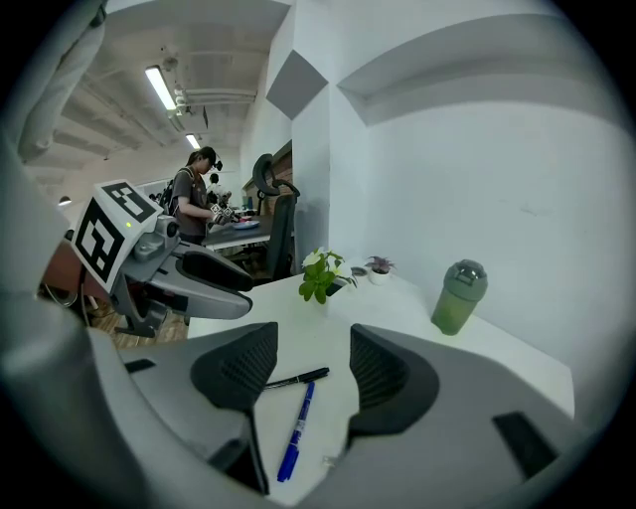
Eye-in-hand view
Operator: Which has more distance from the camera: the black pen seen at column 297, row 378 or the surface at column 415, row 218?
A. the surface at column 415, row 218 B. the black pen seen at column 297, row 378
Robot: A. the surface at column 415, row 218
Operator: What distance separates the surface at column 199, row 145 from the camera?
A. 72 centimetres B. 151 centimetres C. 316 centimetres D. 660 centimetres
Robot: C. 316 centimetres
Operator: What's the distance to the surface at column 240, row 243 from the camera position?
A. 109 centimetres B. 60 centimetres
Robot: A. 109 centimetres
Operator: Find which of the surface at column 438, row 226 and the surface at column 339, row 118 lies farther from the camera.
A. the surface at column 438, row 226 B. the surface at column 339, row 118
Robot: B. the surface at column 339, row 118
